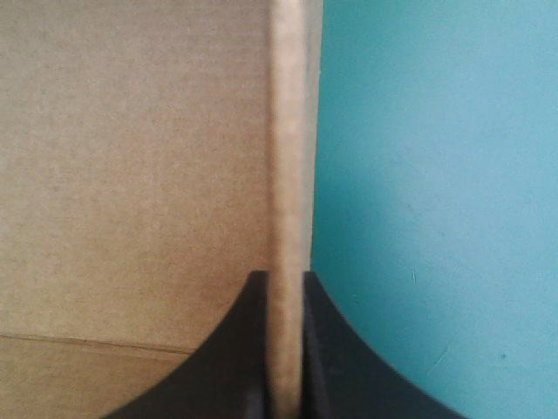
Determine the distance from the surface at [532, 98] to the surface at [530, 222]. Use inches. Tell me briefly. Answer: Close to 3.7 inches.
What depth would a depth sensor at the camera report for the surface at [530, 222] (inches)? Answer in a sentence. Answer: I'd say 12.3 inches.
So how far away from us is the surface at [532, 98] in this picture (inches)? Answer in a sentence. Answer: I'd estimate 12.9 inches.
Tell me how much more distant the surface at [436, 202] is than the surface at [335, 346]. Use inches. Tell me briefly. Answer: Around 9.8 inches, I think.
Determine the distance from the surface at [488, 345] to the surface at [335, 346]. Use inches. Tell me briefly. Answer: Estimated: 10.7 inches.
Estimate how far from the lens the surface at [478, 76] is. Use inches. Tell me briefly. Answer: Approximately 13.5 inches.
